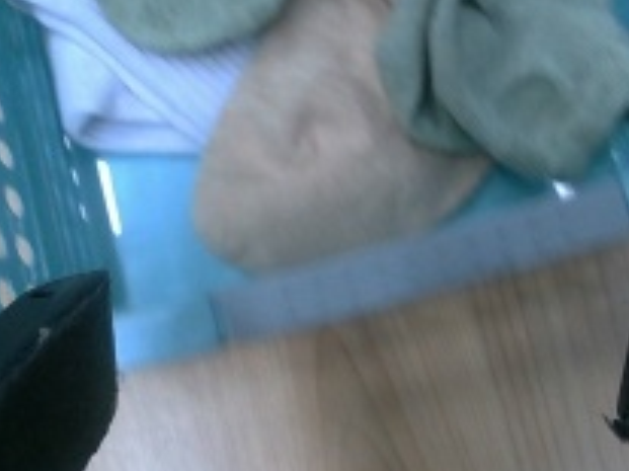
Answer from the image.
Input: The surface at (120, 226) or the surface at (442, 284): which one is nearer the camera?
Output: surface at (442, 284)
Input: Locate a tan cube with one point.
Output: no tan cube in view
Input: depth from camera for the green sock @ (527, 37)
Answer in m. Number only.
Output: 0.180
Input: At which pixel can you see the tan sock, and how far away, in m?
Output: (314, 156), 0.181 metres
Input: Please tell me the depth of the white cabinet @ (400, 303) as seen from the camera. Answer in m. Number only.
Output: not visible
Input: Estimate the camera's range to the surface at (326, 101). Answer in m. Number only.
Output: 0.182
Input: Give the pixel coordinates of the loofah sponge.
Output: no loofah sponge visible
